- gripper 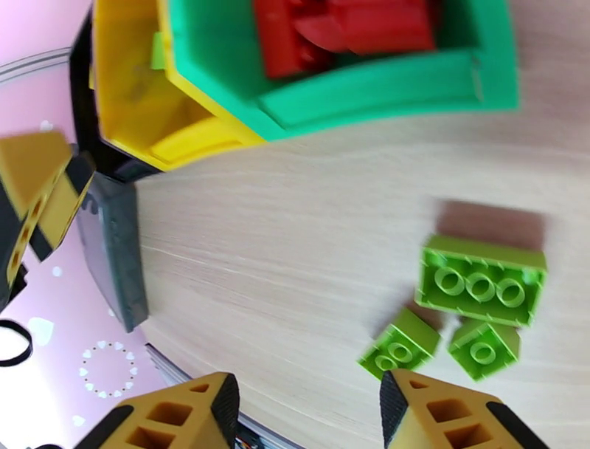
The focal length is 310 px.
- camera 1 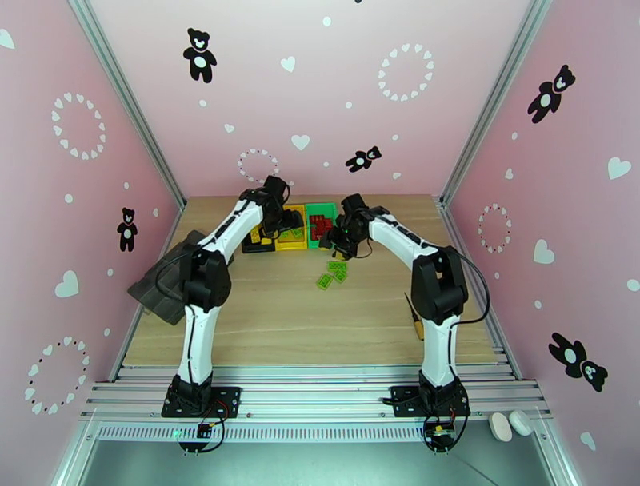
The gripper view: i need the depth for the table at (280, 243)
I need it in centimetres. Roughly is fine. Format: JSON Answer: {"value_cm": 23}
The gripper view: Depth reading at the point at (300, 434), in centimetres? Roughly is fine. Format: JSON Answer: {"value_cm": 34}
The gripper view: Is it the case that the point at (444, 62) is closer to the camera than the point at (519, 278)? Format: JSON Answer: {"value": true}
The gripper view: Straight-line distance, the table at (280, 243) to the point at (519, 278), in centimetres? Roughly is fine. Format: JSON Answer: {"value_cm": 16}
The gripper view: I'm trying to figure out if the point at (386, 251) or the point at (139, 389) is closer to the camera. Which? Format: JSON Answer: {"value": "point at (386, 251)"}
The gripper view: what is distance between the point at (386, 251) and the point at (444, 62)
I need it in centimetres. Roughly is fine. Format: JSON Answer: {"value_cm": 11}
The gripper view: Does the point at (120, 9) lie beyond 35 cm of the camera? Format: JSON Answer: {"value": false}
